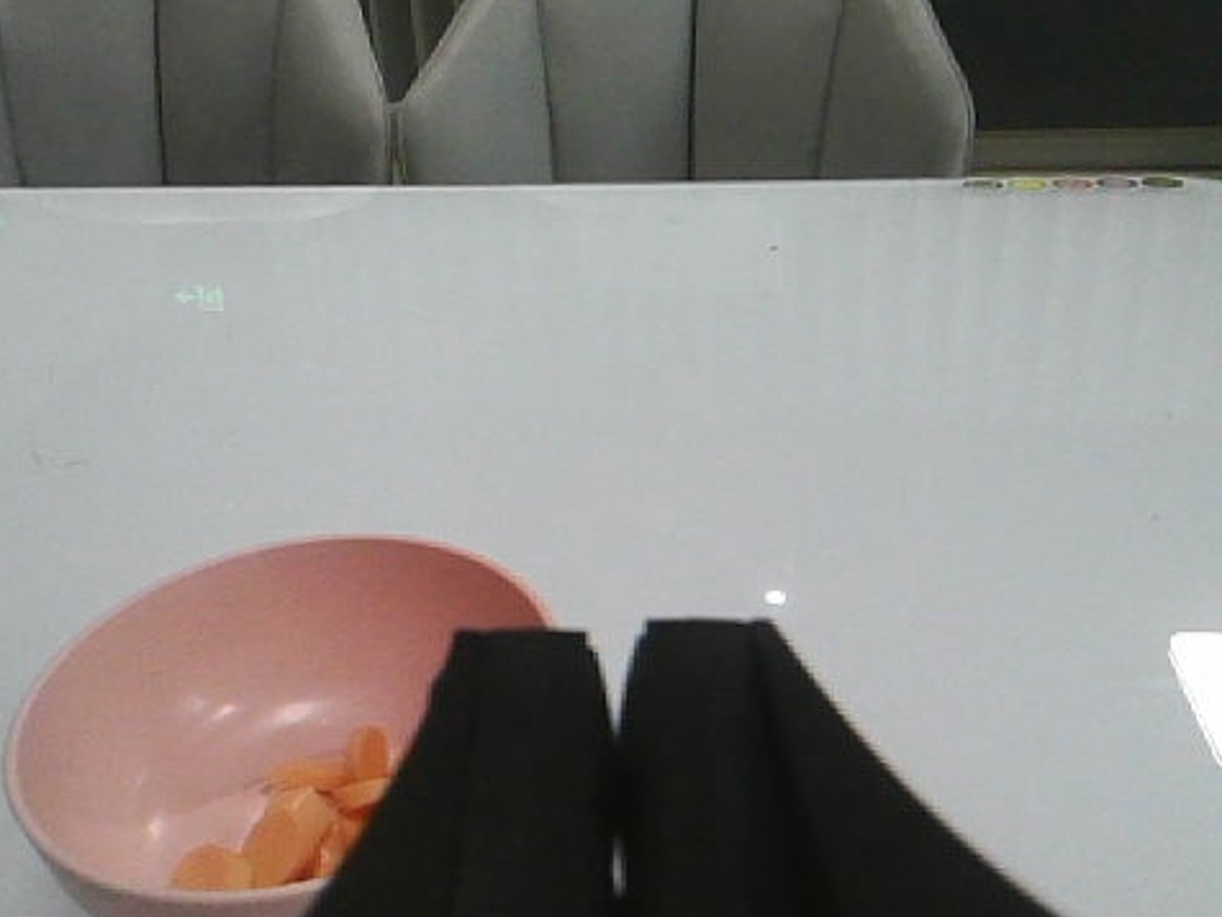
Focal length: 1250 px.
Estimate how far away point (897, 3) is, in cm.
101.0
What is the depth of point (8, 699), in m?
0.41
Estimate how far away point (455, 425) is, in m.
0.56
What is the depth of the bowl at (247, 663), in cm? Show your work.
True size ≈ 13.4 cm
Edge pixels: (83, 904), (385, 537)
Size in the image = √((385 − 83)² + (904 − 537)²) = 475 px
Distance = focal length × true size ÷ size in the image = 1250 × 13.4 ÷ 475 = 35.3 cm
